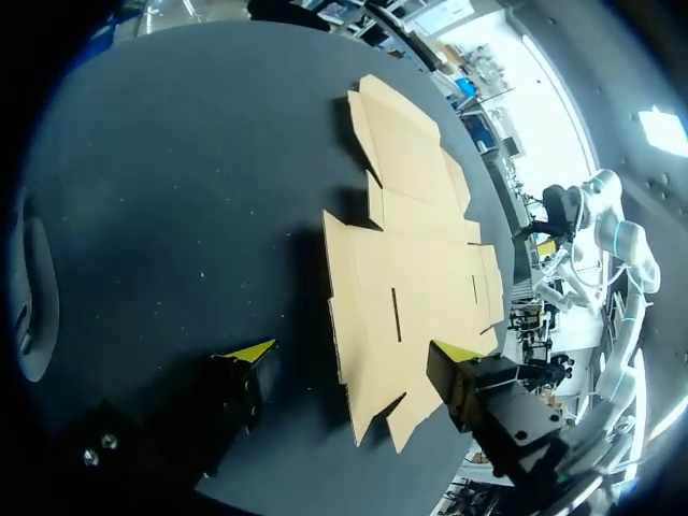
- Which is the more distant of the surface at column 246, row 130 and the surface at column 444, row 325?
- the surface at column 444, row 325
- What is the depth value of the surface at column 352, row 125? Round it. Spell it out.
- nineteen centimetres
- Please determine whether the surface at column 414, row 252 is closer to the camera than the surface at column 302, row 312. Return a boolean.
- false
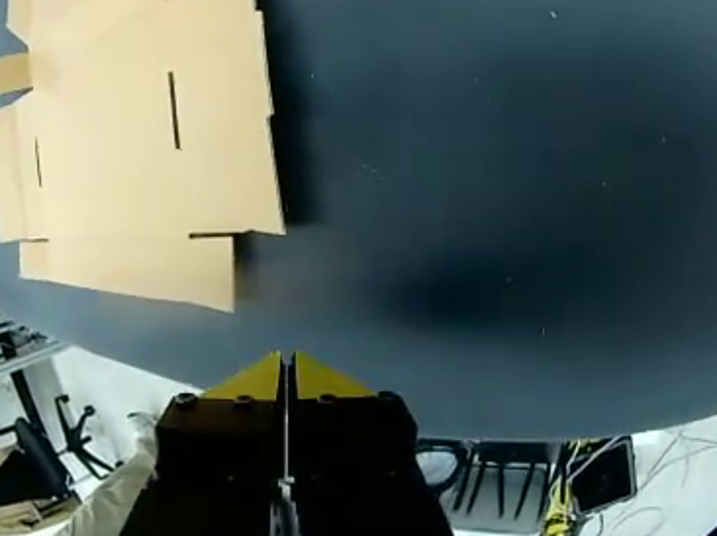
- Which is the more distant of the surface at column 4, row 288 and the surface at column 516, row 497?
- the surface at column 516, row 497
- What is the depth value of the surface at column 439, row 282? Round it. Spell it out.
- sixteen centimetres
- Please determine whether the surface at column 341, row 22 is closer to the camera than the surface at column 447, row 448. Return a boolean.
- true
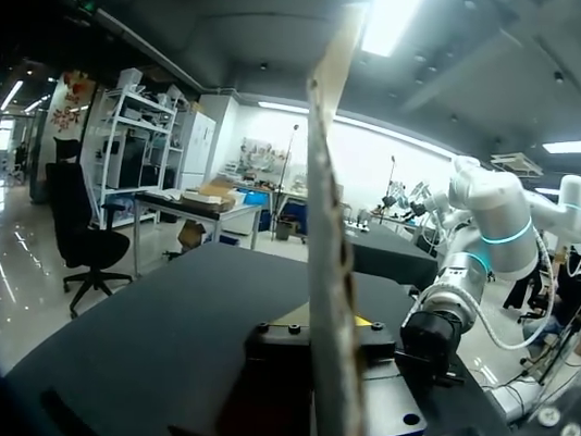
- What is the depth value of the surface at column 489, row 246? Round it. Spell it out.
- twenty-seven centimetres
- Please determine whether the surface at column 174, row 53 is closer to the camera than the surface at column 198, row 67. Return a boolean.
- true
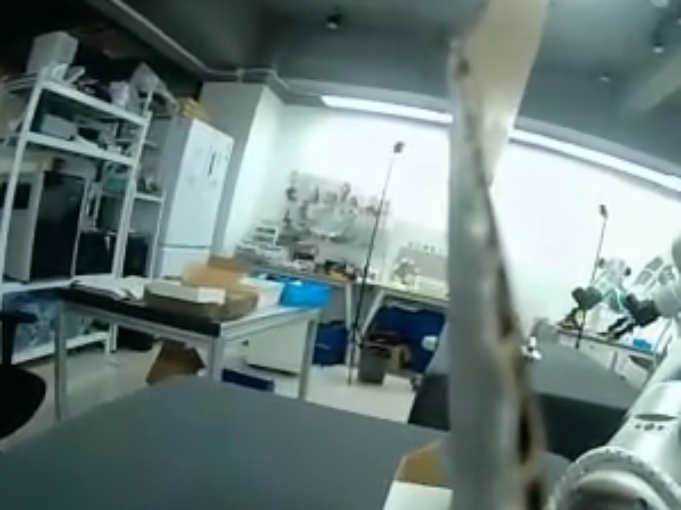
- What is the depth value of the surface at column 673, row 78? Round it. Spell it out.
- two hundred eighty-two centimetres
- Please determine whether the surface at column 276, row 196 is closer to the camera than the surface at column 395, row 12. Return a boolean.
- false
